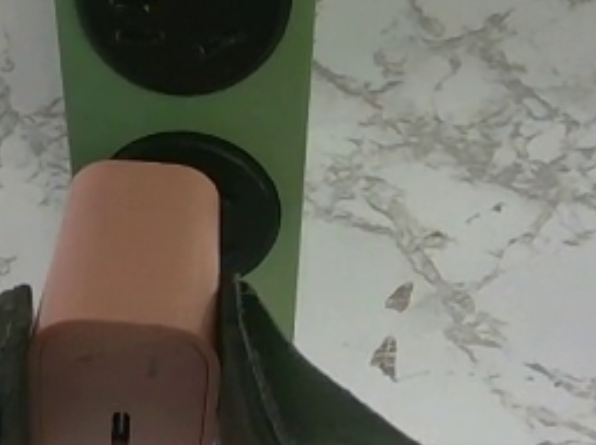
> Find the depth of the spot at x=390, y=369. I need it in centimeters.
24.2 centimeters.
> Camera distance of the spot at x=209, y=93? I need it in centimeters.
16.4 centimeters.
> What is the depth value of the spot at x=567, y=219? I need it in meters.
0.214 meters.
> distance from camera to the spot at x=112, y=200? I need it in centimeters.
14.1 centimeters.
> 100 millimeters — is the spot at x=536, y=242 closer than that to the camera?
No.
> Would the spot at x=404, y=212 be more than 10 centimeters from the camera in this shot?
Yes.
